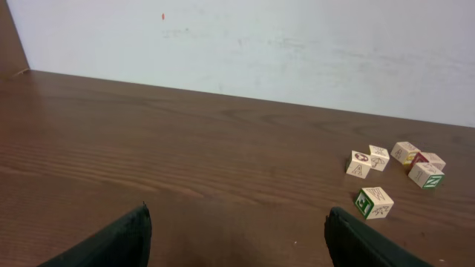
- Shifting the gripper to the camera's right: is that moving closer to the pale cube at <427, 176>?
- Yes.
- Ignoring the half of the frame that the pale cube at <427, 176> is in, which half remains to look at, left or right?
- Left.
